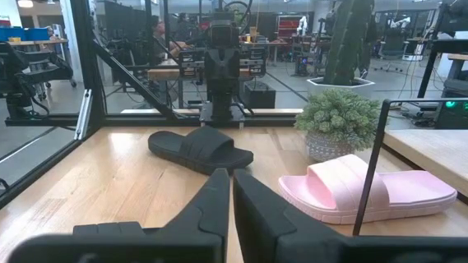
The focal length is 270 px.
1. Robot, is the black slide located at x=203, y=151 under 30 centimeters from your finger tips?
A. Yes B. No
B
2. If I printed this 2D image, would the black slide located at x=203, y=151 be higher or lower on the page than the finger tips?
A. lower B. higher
B
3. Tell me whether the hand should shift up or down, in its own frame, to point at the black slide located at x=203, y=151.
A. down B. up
A
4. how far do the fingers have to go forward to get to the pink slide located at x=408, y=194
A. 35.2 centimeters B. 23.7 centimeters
B
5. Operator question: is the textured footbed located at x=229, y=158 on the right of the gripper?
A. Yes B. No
A
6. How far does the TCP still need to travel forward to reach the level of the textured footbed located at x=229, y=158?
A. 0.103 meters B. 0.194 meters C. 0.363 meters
C
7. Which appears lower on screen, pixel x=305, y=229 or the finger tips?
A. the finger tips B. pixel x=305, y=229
B
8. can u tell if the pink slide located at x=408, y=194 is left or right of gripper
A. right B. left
A
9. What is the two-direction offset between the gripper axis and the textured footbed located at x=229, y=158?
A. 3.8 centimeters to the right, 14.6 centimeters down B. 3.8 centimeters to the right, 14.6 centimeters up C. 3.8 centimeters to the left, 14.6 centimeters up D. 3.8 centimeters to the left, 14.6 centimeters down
A
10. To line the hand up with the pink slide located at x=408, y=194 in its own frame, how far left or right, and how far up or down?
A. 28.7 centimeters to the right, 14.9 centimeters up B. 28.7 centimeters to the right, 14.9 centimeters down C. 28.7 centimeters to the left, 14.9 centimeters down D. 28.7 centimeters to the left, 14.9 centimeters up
B
